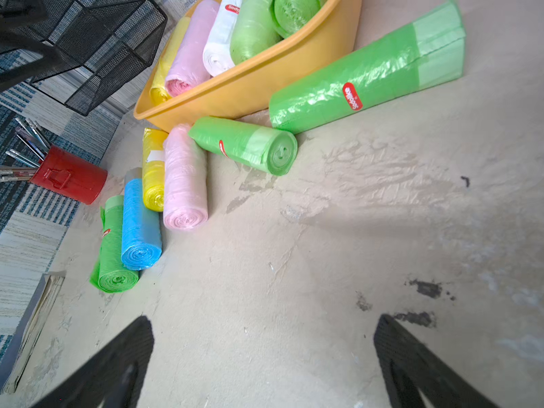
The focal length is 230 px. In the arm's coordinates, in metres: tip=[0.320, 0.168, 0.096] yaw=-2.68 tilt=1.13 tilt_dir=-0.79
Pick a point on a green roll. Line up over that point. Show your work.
Green roll: at (264, 148)
Where the gripper would land: (332, 344)
Offset right in the image ~ -0.024 m
Offset up in the image ~ 0.145 m
Image right, in the arm's axes = (cos(yaw), sin(yaw)) = (cos(-2.68), sin(-2.68)) = (-0.895, -0.445)
Image up, in the arm's axes = (-sin(yaw), cos(yaw)) = (0.445, -0.895)
Move = offset right * image right + offset up * image up = -0.024 * (-0.895, -0.445) + 0.145 * (0.445, -0.895) = (0.086, -0.119) m
Target = tip + move = (0.320, 0.168) + (0.086, -0.119) = (0.406, 0.049) m
Length of the move = sqrt(0.086**2 + (-0.119)**2) = 0.147 m
Lined up already (within 0.02 m)? 0.147 >= 0.02, so no
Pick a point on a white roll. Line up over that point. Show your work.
White roll: at (217, 60)
Where the gripper would land: (332, 344)
Offset right in the image ~ -0.061 m
Offset up in the image ~ 0.259 m
Image right, in the arm's axes = (cos(yaw), sin(yaw)) = (cos(-2.68), sin(-2.68)) = (-0.895, -0.445)
Image up, in the arm's axes = (-sin(yaw), cos(yaw)) = (0.445, -0.895)
Move = offset right * image right + offset up * image up = -0.061 * (-0.895, -0.445) + 0.259 * (0.445, -0.895) = (0.170, -0.205) m
Target = tip + move = (0.320, 0.168) + (0.170, -0.205) = (0.490, -0.037) m
Length of the move = sqrt(0.170**2 + (-0.205)**2) = 0.266 m
Lined up already (within 0.02 m)? 0.266 >= 0.02, so no
